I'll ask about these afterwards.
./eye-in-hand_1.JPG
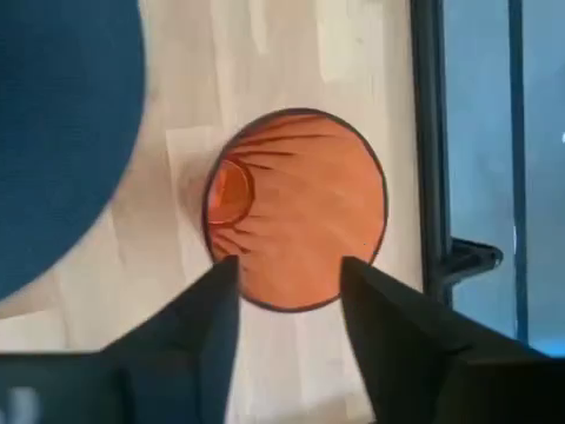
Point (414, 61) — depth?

About 375 mm from the camera.

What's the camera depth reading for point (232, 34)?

About 301 mm.

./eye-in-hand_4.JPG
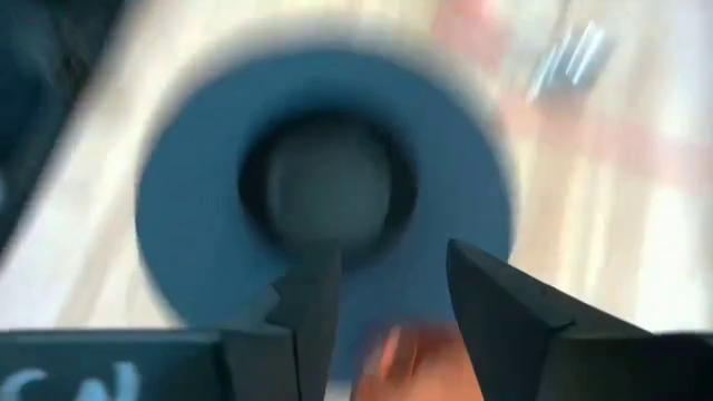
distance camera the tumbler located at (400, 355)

323 mm.

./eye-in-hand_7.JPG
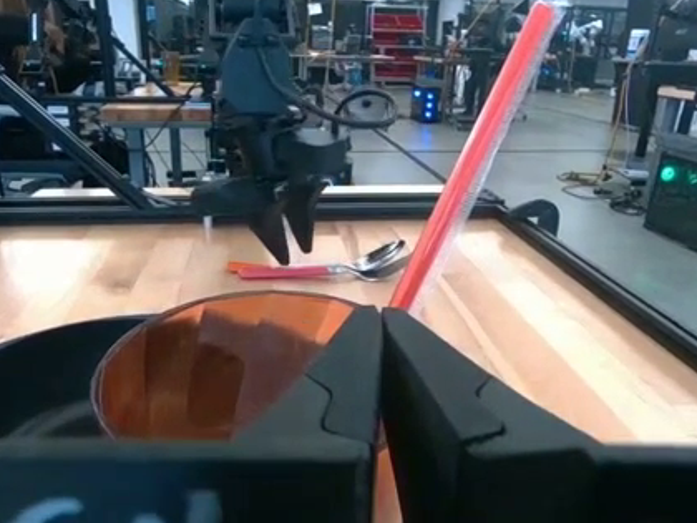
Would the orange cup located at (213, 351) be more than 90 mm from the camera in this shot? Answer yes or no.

yes

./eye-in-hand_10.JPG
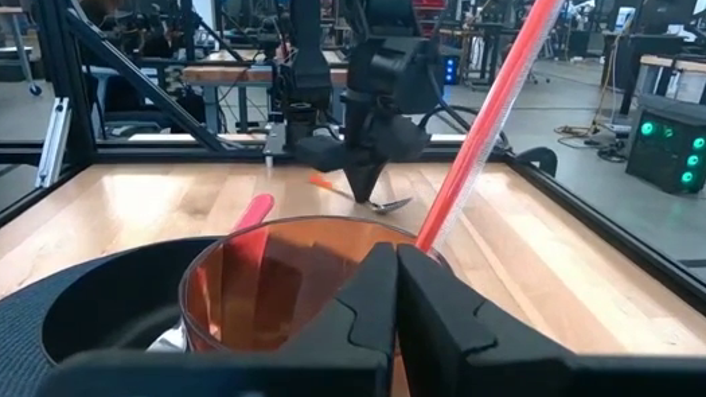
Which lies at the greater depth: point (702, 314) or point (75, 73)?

It would be point (75, 73).

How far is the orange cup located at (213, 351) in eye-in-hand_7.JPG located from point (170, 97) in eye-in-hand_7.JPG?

Around 2303 mm, point to point.

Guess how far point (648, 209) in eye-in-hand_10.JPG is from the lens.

Point (648, 209) in eye-in-hand_10.JPG sits about 2655 mm away.

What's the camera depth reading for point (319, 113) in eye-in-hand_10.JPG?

The camera is 741 mm from point (319, 113) in eye-in-hand_10.JPG.

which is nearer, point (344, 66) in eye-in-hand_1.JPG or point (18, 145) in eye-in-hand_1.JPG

The closer one is point (18, 145) in eye-in-hand_1.JPG.

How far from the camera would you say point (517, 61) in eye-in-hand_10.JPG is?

Its depth is about 162 mm.

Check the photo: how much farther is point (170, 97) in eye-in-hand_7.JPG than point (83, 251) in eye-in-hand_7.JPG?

About 1556 mm.

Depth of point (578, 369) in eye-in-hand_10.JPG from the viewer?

Looks like 35 mm.

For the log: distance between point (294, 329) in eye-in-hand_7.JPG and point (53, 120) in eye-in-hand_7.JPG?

That's roughly 728 mm.

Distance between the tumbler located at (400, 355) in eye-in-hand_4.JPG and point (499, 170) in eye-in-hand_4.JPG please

~249 mm

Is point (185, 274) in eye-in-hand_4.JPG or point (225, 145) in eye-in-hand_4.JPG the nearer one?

Point (185, 274) in eye-in-hand_4.JPG, it seems.

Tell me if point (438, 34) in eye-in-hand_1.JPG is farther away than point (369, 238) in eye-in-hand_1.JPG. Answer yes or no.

yes

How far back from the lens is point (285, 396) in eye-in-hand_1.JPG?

Around 348 mm.

